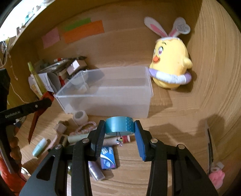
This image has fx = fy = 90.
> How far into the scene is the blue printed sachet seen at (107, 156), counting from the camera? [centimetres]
The camera is 15.3cm from the blue printed sachet seen at (107, 156).
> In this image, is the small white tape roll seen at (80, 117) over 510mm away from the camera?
no
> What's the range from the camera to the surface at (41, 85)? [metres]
Approximately 0.331m.
